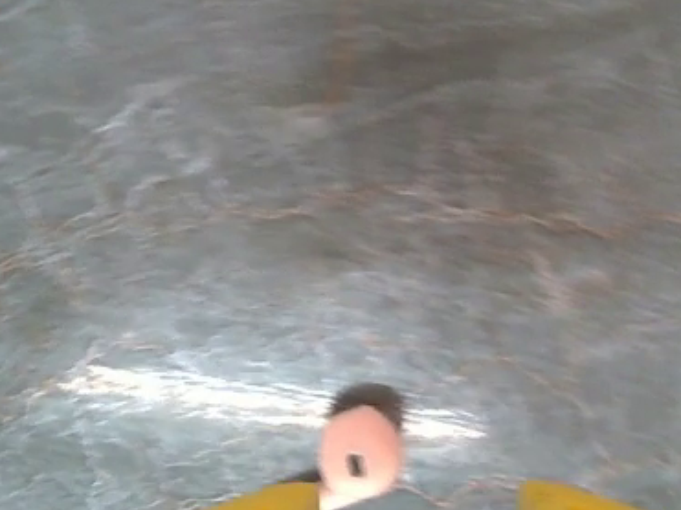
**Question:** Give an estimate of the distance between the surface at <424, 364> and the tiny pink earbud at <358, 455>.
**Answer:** roughly 2.1 centimeters

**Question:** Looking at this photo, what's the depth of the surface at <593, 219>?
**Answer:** Looks like 12.2 centimeters.

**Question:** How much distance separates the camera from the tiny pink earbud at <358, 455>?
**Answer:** 13.2 centimeters.

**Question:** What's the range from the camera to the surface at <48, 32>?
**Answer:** I'd estimate 12.1 centimeters.

